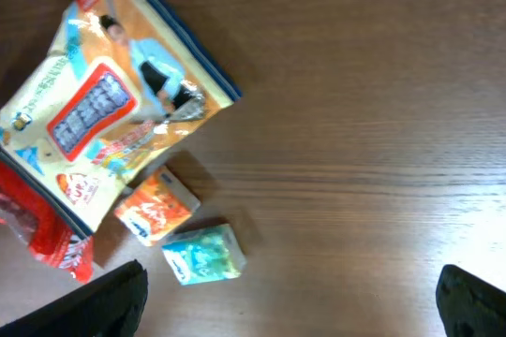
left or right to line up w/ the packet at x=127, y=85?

Left.

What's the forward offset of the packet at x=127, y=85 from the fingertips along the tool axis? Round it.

18 cm.

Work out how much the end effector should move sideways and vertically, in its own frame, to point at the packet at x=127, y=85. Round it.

13 cm left, 3 cm up.

